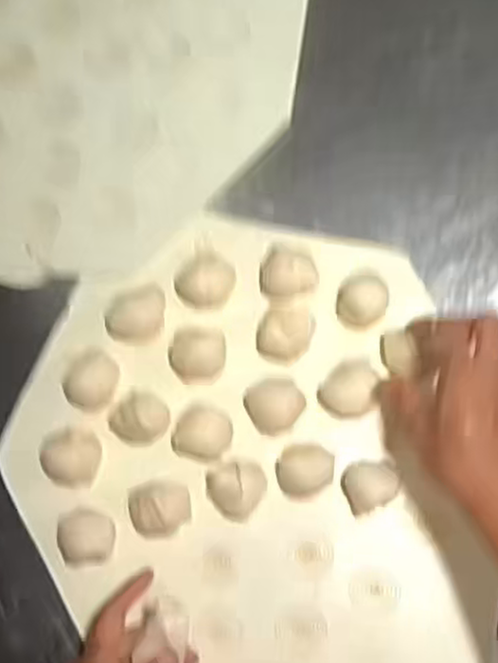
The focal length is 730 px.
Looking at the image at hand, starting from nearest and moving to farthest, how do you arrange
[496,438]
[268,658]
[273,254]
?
[496,438] < [268,658] < [273,254]

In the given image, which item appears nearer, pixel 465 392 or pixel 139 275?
pixel 465 392

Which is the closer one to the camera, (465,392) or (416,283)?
(465,392)

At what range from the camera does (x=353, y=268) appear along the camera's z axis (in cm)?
65.0

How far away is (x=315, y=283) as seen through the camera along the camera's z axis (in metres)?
0.643

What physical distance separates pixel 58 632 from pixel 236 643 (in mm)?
161

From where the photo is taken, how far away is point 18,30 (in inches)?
29.15

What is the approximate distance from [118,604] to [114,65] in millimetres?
492

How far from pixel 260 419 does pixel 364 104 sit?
12.93 inches

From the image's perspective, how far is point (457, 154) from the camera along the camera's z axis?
675 millimetres

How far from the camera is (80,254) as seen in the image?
2.230 feet

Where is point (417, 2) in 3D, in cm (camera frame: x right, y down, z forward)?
(15.3, -29.3, 69.9)

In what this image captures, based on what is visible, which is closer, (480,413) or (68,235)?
(480,413)

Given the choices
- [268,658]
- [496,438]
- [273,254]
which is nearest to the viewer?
[496,438]

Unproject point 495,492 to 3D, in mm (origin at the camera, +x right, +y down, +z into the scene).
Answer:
(165, 108, 471)

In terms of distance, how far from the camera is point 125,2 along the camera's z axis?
0.738 m

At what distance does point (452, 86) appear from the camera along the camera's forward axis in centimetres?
68.9

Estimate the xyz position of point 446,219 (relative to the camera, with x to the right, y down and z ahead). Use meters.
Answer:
(0.177, -0.097, 0.665)

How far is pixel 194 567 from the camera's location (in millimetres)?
605

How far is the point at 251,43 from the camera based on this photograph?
28.00 inches

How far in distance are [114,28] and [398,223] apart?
0.326m

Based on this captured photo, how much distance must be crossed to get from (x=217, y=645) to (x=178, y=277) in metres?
0.323

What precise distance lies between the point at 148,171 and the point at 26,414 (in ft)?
0.808
